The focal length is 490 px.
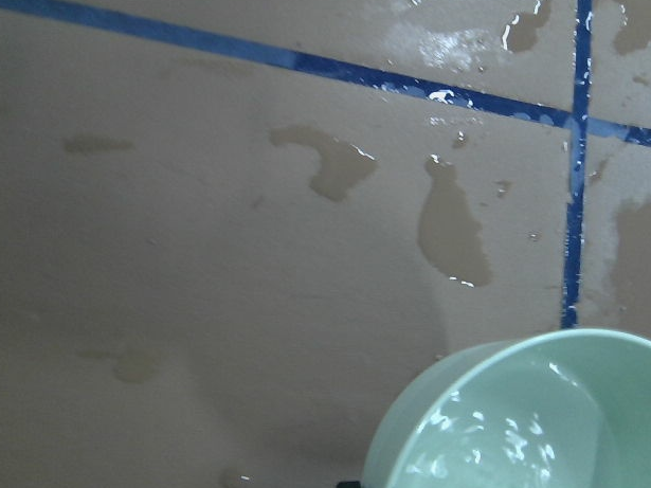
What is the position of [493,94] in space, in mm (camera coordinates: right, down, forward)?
(89, -79, 260)

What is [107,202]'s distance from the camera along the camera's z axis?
0.217 meters

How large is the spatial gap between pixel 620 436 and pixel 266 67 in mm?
220

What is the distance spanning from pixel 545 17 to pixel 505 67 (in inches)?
1.59

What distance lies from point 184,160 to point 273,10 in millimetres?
86

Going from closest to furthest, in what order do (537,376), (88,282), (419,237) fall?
(537,376), (88,282), (419,237)

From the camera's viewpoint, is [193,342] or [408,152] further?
[408,152]

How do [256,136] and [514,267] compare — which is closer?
[256,136]

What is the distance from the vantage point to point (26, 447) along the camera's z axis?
20.3 centimetres

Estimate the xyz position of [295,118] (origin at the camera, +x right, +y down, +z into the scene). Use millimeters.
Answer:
(-14, -60, 237)

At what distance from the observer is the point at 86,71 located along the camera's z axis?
21.9 cm

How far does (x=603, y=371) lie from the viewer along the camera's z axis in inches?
7.00

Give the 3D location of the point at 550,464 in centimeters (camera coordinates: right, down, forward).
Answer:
(9.1, 8.9, 19.6)

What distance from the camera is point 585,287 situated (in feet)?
0.863

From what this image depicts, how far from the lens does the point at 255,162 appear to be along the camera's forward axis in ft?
0.759

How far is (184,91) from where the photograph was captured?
8.94 inches

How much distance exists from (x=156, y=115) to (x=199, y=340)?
0.103 m

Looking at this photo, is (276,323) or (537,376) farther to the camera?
(276,323)

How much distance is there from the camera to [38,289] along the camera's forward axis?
20.8cm

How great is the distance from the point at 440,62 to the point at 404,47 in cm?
2.1

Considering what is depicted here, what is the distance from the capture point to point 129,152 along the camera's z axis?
0.220 meters

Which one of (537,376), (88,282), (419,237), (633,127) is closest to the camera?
(537,376)

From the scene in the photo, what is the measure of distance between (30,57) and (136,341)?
13.1 cm
